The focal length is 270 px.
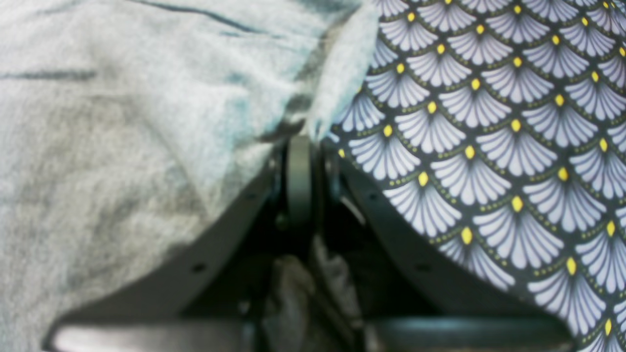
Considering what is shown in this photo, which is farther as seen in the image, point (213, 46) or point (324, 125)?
point (213, 46)

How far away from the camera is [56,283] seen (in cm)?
9.7

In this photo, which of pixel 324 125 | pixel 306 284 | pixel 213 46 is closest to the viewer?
pixel 306 284

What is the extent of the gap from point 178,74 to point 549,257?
0.189 metres

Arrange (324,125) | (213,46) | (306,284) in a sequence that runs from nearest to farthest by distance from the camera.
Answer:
(306,284)
(324,125)
(213,46)

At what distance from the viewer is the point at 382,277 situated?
0.067 metres

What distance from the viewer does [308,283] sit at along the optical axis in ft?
0.318

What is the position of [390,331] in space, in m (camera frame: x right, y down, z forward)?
(0.011, 0.022, 0.037)

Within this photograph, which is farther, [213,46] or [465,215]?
[213,46]

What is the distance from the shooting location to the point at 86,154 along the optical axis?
11.8cm

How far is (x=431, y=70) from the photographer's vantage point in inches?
5.66

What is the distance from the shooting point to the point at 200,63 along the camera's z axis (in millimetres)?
139

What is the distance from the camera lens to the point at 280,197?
0.308 ft

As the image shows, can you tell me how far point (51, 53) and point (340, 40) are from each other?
0.151 meters

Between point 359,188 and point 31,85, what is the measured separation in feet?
0.548

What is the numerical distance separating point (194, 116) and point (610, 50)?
222mm

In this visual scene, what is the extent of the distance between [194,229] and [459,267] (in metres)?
0.092

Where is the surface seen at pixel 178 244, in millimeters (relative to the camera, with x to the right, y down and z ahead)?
(-53, 27, 105)

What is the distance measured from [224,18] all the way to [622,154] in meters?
0.212

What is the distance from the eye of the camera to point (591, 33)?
0.148 metres

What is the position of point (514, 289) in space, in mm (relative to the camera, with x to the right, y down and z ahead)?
(80, 45, 106)

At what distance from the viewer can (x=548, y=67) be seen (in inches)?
5.56
